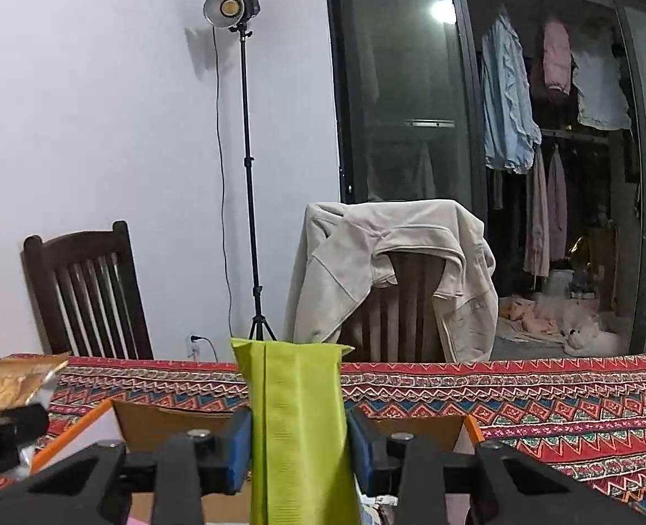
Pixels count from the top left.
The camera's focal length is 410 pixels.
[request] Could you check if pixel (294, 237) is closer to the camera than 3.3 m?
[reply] Yes
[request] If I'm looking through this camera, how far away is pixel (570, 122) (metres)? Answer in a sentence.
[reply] The z-distance from the camera to pixel (570, 122) is 2.534 m.
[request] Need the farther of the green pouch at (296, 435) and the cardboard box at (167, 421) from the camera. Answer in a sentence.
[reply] Comparing the cardboard box at (167, 421) and the green pouch at (296, 435), the more distant object is the cardboard box.
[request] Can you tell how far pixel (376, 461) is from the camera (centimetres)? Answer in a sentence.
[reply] The distance from the camera to pixel (376, 461) is 9.1 cm.
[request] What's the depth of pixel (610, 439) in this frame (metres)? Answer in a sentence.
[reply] Along the camera's viewing axis, pixel (610, 439) is 0.332 m out.
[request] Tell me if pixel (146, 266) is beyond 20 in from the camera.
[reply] Yes
